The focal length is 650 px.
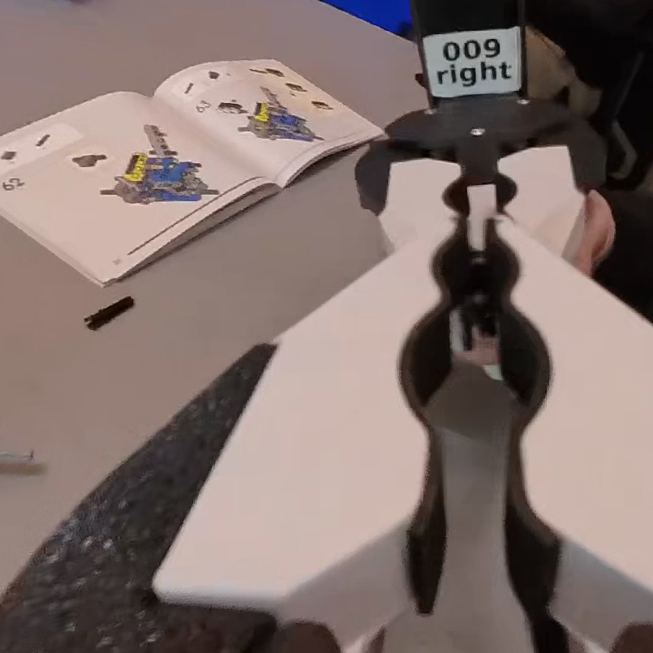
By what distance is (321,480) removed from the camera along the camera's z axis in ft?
0.260

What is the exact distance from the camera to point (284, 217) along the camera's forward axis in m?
0.409

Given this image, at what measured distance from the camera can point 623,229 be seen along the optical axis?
34.6 cm

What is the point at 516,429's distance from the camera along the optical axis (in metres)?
0.344

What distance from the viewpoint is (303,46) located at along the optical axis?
56.9 cm

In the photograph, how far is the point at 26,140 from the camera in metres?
0.381
